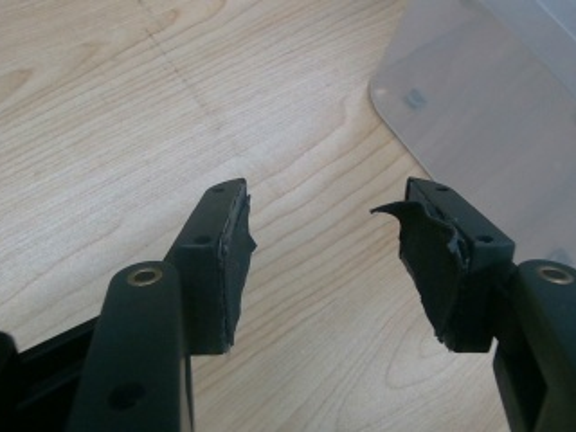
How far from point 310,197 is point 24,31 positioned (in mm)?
172

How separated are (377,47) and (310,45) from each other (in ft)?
0.14

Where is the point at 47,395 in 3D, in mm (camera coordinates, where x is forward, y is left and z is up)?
(63, 38, -29)

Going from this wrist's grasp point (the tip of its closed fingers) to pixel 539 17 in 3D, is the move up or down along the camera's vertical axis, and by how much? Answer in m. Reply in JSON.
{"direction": "up", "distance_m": 0.071}

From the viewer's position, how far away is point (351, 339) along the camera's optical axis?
0.585 feet

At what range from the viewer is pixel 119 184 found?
0.613ft

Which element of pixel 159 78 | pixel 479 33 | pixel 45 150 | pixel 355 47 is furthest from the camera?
pixel 355 47

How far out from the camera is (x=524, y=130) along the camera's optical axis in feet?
0.49

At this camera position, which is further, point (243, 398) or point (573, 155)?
point (243, 398)

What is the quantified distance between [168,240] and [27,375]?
4.65 inches

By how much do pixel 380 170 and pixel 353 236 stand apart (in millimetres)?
41

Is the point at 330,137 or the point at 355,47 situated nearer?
the point at 330,137

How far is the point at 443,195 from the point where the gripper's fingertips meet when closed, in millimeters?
33

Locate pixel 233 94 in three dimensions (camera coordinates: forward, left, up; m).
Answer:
(0.211, 0.029, 0.065)

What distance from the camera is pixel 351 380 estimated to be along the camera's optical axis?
17.3 cm

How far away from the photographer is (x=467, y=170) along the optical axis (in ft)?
0.61

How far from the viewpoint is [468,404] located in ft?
0.58

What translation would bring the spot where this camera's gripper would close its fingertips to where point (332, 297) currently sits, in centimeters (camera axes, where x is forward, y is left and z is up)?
(7.0, -0.8, -3.1)

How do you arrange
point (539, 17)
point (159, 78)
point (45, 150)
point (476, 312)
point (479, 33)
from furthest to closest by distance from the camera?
1. point (159, 78)
2. point (45, 150)
3. point (479, 33)
4. point (539, 17)
5. point (476, 312)

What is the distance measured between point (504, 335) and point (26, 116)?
8.57 inches

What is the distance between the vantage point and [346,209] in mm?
199

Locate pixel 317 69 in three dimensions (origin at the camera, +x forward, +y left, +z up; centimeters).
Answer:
(22.5, -1.7, 8.5)

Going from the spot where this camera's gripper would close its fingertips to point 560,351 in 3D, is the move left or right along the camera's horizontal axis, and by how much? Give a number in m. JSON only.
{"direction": "right", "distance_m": 0.027}

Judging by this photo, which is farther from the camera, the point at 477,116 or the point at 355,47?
the point at 355,47

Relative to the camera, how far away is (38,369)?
66 millimetres

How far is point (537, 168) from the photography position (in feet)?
0.50

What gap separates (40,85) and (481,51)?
0.670 feet
